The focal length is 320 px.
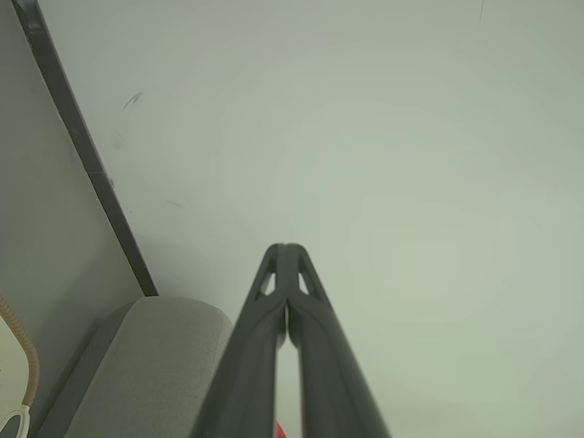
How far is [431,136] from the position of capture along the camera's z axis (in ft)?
2.324

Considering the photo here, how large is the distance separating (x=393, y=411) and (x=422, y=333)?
20.09 inches

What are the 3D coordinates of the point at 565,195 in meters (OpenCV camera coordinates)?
(0.675, -0.058, 0.771)

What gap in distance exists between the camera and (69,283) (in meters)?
0.729

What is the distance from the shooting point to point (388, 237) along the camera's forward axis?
866mm

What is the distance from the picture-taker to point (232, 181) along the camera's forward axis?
78.6cm

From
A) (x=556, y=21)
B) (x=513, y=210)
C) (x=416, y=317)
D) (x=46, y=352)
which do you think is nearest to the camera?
(x=556, y=21)

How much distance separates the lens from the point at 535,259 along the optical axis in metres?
0.887

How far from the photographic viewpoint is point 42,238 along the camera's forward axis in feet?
2.139

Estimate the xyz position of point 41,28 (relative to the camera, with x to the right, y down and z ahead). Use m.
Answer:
(-0.499, -0.380, 0.599)

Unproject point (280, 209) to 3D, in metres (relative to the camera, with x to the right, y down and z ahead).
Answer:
(-0.030, -0.024, 0.828)

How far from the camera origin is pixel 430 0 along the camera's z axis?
568 millimetres

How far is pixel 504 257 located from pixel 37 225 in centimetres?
114.0

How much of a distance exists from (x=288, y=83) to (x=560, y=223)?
78.4 centimetres

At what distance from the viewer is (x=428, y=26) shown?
1.939 feet

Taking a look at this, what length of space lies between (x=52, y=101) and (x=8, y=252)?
0.337 meters

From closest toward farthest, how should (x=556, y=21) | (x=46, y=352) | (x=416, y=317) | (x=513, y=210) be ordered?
(x=556, y=21)
(x=46, y=352)
(x=513, y=210)
(x=416, y=317)

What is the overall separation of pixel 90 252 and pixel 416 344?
1048mm

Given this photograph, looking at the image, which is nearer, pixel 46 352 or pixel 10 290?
pixel 10 290

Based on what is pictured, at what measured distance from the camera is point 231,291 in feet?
3.275

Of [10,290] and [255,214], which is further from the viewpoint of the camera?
[255,214]

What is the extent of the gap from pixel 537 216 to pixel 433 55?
506mm

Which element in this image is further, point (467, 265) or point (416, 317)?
point (416, 317)
